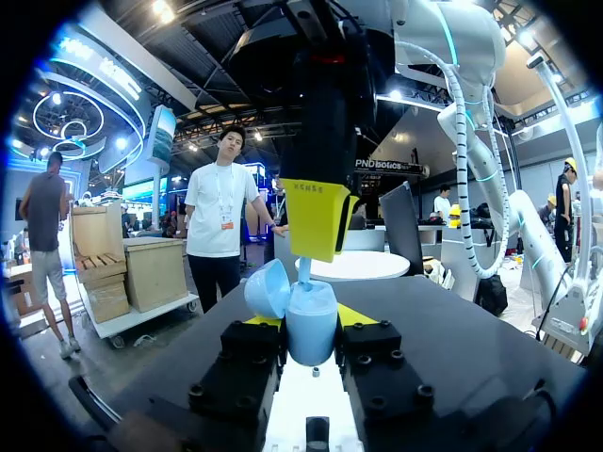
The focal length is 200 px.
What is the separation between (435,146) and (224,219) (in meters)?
4.902

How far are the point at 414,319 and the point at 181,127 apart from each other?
7.402 metres

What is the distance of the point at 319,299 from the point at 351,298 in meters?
0.459

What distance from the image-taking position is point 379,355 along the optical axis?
0.067 m

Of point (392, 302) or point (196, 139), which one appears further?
point (196, 139)

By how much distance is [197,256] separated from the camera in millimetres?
1067

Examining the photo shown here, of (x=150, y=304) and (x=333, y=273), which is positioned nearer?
(x=333, y=273)

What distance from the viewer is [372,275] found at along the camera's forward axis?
0.807m

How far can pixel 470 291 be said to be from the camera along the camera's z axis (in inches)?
54.55

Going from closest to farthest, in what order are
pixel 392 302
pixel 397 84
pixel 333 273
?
1. pixel 392 302
2. pixel 333 273
3. pixel 397 84

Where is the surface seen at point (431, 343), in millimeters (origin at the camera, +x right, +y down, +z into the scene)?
(213, 198, 258)

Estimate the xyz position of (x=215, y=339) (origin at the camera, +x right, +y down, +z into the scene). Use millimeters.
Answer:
(-177, 203, 299)

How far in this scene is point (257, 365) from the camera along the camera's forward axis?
63 millimetres

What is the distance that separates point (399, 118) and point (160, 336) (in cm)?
663.5

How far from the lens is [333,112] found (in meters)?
0.070

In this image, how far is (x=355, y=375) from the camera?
0.058 meters

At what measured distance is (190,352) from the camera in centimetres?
24.2
